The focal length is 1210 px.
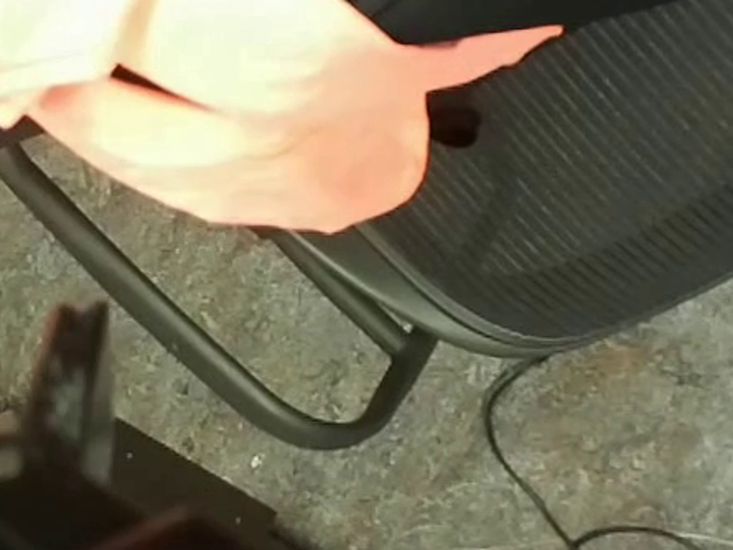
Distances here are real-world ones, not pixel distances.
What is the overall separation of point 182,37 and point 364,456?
4.805 feet

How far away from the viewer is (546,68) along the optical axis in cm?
92.6

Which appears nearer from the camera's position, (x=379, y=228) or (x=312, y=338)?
(x=379, y=228)

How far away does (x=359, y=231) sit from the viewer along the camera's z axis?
1033 mm

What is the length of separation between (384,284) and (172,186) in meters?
0.48

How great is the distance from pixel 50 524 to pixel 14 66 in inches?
15.43

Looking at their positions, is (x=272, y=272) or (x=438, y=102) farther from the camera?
(x=272, y=272)

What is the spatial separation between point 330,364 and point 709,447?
0.52 m

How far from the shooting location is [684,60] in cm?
89.3

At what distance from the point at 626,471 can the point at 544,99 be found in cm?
92.7

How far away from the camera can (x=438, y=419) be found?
1804 mm

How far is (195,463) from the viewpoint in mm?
2010

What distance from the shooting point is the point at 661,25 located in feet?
2.89

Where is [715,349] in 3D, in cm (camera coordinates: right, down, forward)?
(41.3, 8.7, 154.3)

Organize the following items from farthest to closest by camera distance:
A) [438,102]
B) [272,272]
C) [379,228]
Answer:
[272,272] > [379,228] > [438,102]

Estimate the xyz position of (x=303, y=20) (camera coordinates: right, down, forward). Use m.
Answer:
(-0.025, -0.103, 0.483)

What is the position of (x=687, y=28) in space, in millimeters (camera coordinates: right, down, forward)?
(221, -174, 877)

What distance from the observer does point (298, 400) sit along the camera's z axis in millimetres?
1857

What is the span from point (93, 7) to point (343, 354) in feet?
4.43

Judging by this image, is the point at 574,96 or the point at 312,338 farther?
the point at 312,338

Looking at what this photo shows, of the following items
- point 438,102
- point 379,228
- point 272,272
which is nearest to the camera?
point 438,102

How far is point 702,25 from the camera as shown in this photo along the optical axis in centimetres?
87.1

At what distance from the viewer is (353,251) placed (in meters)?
1.04
